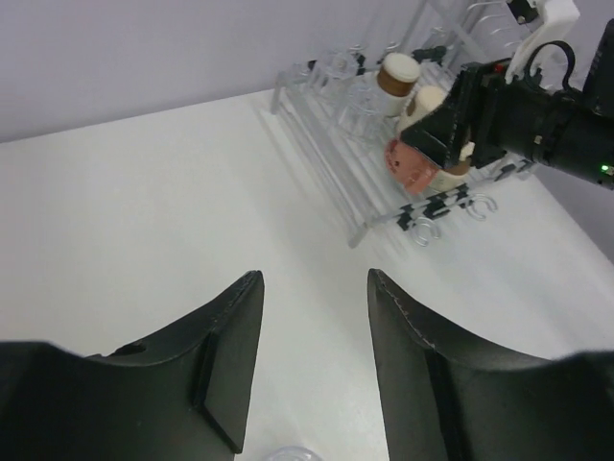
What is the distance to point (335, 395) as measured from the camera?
0.472 meters

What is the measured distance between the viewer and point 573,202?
0.733 m

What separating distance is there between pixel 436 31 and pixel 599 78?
1.714ft

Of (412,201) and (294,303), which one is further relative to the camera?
(412,201)

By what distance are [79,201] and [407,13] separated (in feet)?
2.214

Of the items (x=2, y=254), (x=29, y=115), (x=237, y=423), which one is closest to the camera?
(x=237, y=423)

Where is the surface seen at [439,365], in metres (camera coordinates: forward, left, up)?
(0.061, -0.021, -0.022)

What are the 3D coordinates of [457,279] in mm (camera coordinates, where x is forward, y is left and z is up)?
(594, -231, -78)

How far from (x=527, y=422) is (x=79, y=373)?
0.050 meters

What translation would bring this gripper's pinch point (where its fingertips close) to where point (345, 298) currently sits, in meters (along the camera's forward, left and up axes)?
(0.390, -0.048, -0.077)

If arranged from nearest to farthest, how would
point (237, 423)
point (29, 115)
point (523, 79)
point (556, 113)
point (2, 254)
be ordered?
point (237, 423) < point (556, 113) < point (523, 79) < point (2, 254) < point (29, 115)

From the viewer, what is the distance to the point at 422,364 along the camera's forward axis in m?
0.070

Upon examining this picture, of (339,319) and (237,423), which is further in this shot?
(339,319)

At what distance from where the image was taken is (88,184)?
0.542 m

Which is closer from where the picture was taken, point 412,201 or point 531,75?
point 531,75

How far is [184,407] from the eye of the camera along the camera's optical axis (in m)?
0.063

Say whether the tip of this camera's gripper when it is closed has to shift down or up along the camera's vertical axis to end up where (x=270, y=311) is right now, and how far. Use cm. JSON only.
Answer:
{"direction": "down", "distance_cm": 9.0}

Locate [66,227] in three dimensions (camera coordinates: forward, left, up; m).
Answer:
(0.505, 0.334, 0.005)

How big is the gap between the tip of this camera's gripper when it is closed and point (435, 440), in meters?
0.086

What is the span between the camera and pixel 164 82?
596mm

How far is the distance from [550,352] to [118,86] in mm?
771

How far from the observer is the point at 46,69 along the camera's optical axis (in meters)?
0.495

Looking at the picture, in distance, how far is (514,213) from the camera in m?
0.690

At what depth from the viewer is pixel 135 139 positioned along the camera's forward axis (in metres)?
0.596

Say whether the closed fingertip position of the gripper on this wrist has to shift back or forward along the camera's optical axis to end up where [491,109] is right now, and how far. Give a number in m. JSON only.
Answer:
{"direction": "forward", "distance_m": 0.182}

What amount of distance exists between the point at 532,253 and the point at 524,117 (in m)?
0.415

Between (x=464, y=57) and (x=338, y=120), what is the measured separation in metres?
0.385
